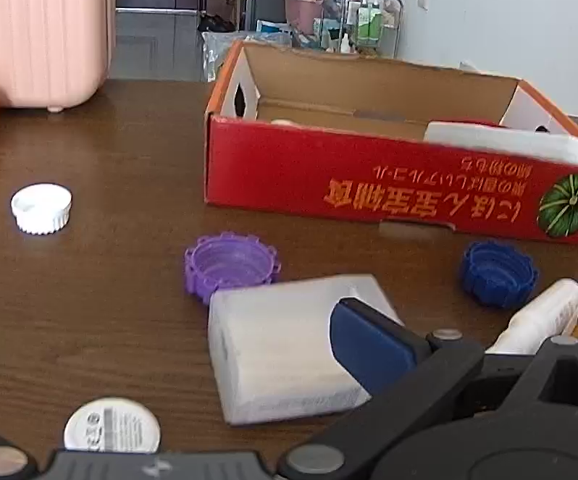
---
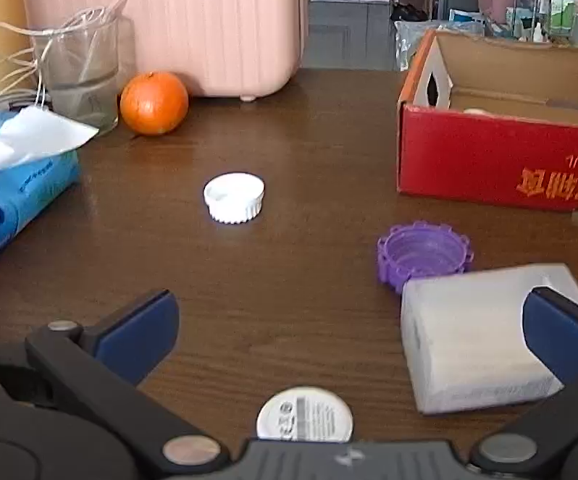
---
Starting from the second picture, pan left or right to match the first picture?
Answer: right
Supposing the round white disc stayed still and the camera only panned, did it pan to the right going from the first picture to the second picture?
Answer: no
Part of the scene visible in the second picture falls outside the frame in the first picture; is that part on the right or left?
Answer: left
